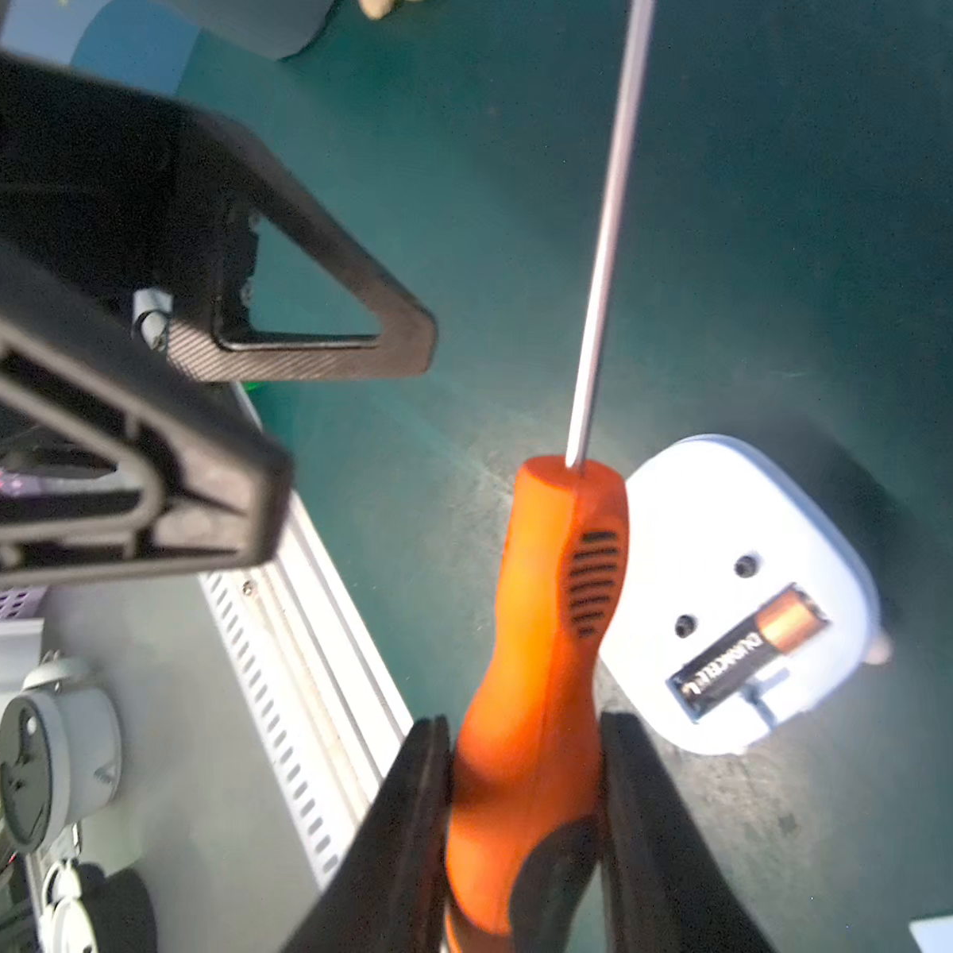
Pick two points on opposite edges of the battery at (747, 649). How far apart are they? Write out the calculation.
Real size ≈ 5.5 cm
Opposite edges: (679, 699), (813, 602)
Apparent size = √((813 - 679)² + (699 - 602)²) = 165 px
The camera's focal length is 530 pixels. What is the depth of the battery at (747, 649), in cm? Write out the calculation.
Distance = focal length × real size / apparent size = 530 × 5.5 / 165 = 17.7 cm
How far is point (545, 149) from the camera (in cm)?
27.6
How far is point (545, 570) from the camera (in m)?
0.076
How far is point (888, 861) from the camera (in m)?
0.188
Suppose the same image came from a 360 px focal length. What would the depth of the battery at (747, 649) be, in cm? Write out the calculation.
Distance = focal length × real size / apparent size = 360 × 5.5 / 165 = 12.0 cm
